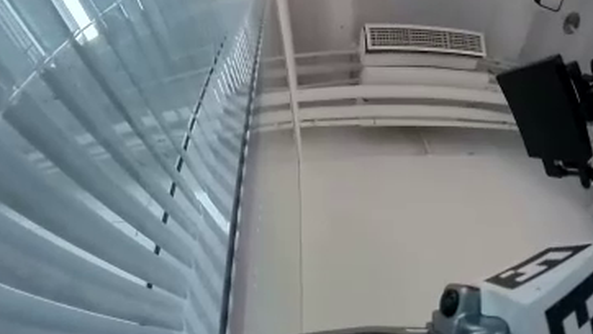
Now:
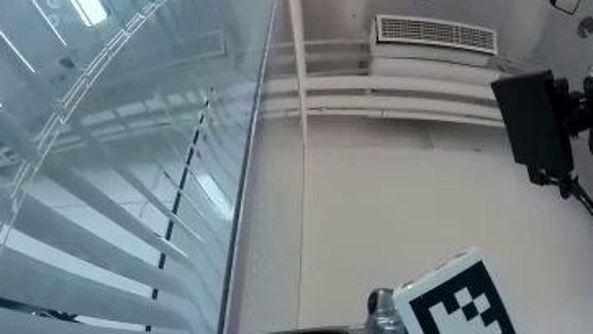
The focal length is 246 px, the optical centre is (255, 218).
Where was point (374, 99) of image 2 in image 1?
[366, 107]
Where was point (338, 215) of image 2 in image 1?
[336, 226]
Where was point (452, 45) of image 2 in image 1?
[441, 50]
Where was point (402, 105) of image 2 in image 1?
[394, 113]
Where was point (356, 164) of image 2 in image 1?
[351, 174]
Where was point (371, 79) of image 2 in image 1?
[362, 88]
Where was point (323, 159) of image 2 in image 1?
[318, 171]
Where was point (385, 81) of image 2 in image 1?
[376, 89]
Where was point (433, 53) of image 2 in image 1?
[422, 59]
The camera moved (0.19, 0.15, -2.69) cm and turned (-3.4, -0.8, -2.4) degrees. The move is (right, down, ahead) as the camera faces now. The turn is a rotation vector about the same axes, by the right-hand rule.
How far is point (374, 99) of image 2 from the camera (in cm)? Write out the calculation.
Same point in image 1: (366, 107)
Lens distortion: too large to triangulate
Depth by eye ≈ 147.1 cm
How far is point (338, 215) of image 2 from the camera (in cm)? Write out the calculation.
Same point in image 1: (336, 226)
Lens distortion: small
Without the rotation = (336, 226) rotated by (3.4, 0.8, 2.4) degrees = (340, 215)
Parallax in x = 340 − 338 = 2 px, too small to triangulate
Depth by eye ≈ 154.9 cm
